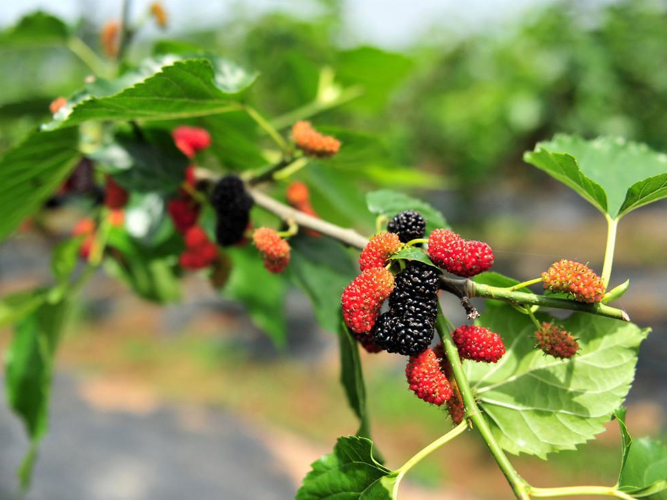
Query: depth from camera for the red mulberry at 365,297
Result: 20.5 centimeters
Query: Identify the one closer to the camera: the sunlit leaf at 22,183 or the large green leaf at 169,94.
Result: the large green leaf
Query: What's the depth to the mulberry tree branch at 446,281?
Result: 20.8 centimeters
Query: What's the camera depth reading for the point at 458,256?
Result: 20.3 centimeters
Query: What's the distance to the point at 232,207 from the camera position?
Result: 27.7 centimeters
